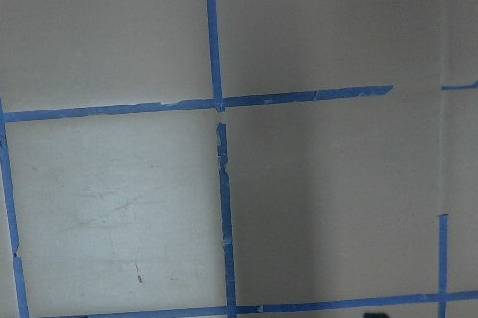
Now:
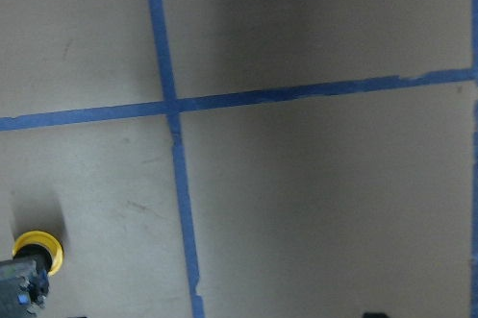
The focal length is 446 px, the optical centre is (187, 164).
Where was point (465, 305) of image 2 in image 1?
[227, 280]
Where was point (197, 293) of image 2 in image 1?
[20, 257]
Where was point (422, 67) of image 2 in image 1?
[176, 97]
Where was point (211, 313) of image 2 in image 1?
[30, 274]
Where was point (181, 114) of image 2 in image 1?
[5, 124]
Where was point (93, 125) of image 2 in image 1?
out of view
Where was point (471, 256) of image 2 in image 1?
[227, 242]
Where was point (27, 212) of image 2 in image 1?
out of view
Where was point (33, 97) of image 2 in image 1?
out of view
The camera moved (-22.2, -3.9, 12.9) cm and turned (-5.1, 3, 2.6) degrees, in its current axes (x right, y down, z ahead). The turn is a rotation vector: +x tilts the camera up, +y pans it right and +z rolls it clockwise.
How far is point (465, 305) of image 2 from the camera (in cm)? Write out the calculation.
Same point in image 1: (227, 280)
Lens distortion: small
Corrected for the turn = (227, 280) rotated by (5.1, -3, -2.6) degrees = (207, 237)
Disparity in x = 207 − 465 = -258 px
Pixels from centre = 207 − 187 = 20 px
Depth = (focal length × move right − pixels from centre × move ahead) ÷ disparity = (446 × (-22.2) − 20 × 12.9) ÷ (-258) = (-9901.2 − 258) ÷ (-258) = -10159.2 ÷ (-258) = 39.4 cm
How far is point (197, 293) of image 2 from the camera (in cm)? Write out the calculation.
Same point in image 1: (20, 257)
Lens distortion: small
Corrected for the turn = (20, 257) rotated by (5.1, -3, -2.6) degrees = (-1, 226)
Disparity in x = -1 − 197 = -198 px
Pixels from centre = -1 − 187 = -188 px
Depth = (focal length × move right − pixels from centre × move ahead) ÷ disparity = (446 × (-22.2) − (-188) × 12.9) ÷ (-198) = (-9901.2 − (-2425.2)) ÷ (-198) = -7476 ÷ (-198) = 37.8 cm
